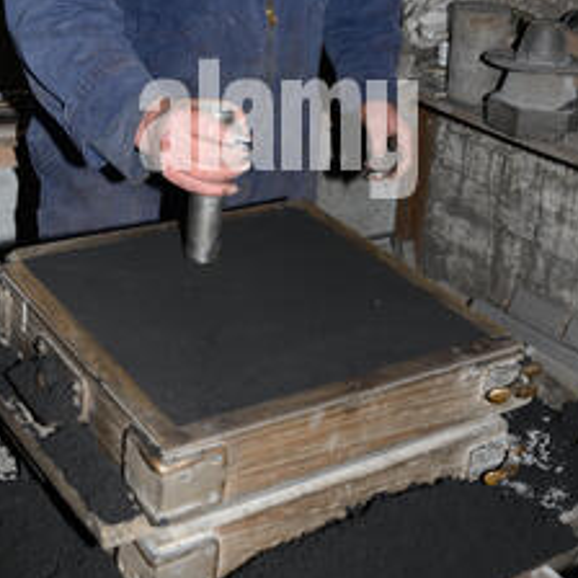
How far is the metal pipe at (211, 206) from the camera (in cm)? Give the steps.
Edge pixels: (220, 111), (202, 265)
True span ≈ 21.6 cm
Span in the image = sqrt((220 - 202)^2 + (265 - 111)^2) = 155 px
Focal length ≈ 1050 px
Depth = focal length * true span / span in the image = 1050 * 21.6 / 155 = 146.3 cm
